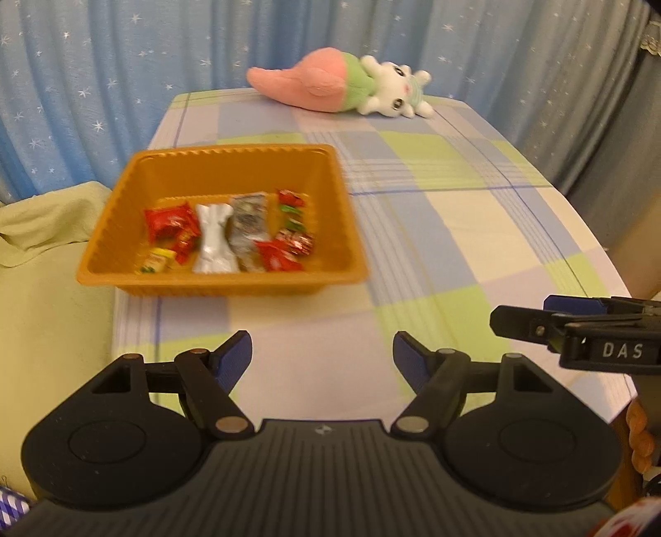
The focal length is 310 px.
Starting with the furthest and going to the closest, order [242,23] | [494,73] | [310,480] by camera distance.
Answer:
[494,73], [242,23], [310,480]

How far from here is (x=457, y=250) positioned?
38.6 cm

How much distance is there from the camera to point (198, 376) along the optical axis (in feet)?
0.259

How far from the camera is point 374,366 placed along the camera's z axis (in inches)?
10.98

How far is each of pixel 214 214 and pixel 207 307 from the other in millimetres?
111

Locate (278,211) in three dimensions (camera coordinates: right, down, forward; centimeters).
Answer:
(-5.7, -6.4, 38.8)

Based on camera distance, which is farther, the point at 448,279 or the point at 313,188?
the point at 313,188

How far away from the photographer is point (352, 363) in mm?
279

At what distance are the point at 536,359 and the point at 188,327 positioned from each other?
393 millimetres

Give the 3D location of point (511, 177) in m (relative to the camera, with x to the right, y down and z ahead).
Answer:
(0.387, -0.175, 0.532)

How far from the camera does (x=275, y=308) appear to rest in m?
0.305

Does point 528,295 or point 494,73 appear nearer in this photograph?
point 528,295

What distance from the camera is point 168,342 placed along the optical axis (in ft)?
0.873

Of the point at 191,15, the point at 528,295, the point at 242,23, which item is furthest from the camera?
the point at 242,23

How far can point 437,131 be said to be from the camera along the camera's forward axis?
1.956ft

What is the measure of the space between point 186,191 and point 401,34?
74.6 cm

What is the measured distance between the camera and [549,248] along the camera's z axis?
0.416 metres

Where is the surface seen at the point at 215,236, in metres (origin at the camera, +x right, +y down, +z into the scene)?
(-0.116, -0.028, 0.319)

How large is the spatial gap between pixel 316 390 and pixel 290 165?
10.78 inches

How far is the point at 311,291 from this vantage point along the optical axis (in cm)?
31.2

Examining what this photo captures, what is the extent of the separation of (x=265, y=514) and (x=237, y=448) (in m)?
0.017

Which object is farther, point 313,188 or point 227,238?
point 313,188

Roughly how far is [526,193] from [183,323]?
61.9 cm
